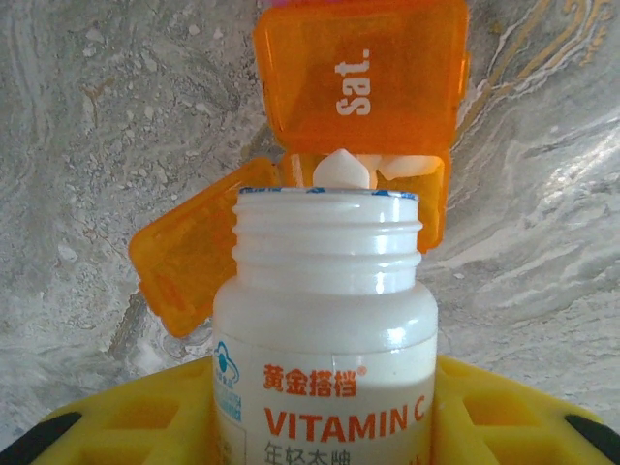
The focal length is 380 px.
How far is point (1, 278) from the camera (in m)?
0.211
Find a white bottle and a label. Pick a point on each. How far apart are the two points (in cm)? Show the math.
White bottle: at (325, 319), depth ≈ 5.7 cm
Label: at (292, 409), depth ≈ 5.7 cm
Gap across the image ≈ 1.5 cm
Depth gap = 5.7 − 5.7 = 0.0 cm
Total distance = √(gap across the image² + depth gap²) = √(1.5² + 0.0²) = 1.5 cm
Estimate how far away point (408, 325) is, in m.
0.061
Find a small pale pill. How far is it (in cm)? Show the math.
Position in the image: (394, 167)
Opposite edges: (378, 168), (437, 165)
Size in pixels = √((437 − 378)² + (168 − 165)²) = 59 px
True size ≈ 1.3 cm
Depth = focal length × true size ÷ size in pixels = 380 × 1.3 ÷ 59 = 8.4 cm
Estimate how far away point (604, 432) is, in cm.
6.3
